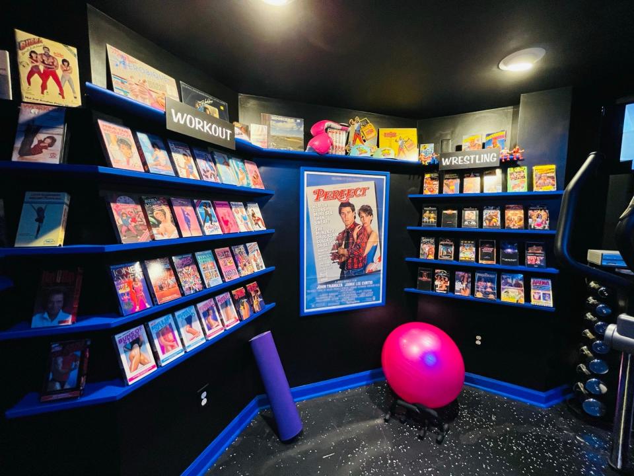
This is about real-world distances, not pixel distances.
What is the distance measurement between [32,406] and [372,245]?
2.66m

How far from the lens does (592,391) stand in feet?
7.37

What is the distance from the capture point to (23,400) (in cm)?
121

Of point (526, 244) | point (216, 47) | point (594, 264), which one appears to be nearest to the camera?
point (216, 47)

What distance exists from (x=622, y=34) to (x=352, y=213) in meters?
2.22

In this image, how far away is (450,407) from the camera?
2.49 meters

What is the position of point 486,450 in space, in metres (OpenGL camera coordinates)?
(1.38, -1.72, -2.02)

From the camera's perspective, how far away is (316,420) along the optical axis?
7.68 ft

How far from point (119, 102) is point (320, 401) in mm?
2947

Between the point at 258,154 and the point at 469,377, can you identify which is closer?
the point at 258,154

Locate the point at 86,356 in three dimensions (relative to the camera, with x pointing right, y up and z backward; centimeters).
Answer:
(-117, -60, -126)

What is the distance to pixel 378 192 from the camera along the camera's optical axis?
2771 millimetres

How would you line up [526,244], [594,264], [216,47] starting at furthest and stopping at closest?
[526,244]
[594,264]
[216,47]

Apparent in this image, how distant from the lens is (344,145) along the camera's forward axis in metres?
2.49

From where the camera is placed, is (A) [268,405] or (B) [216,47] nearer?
(B) [216,47]

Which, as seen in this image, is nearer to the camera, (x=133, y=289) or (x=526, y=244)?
(x=133, y=289)

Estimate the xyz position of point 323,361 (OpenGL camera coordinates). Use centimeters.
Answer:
(8, -137, -276)

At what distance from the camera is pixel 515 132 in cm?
272

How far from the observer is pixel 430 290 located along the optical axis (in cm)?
294

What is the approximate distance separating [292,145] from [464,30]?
1575mm

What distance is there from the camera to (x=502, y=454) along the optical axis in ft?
6.51

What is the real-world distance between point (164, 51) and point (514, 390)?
4513 mm

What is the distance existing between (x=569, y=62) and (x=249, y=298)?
10.7ft
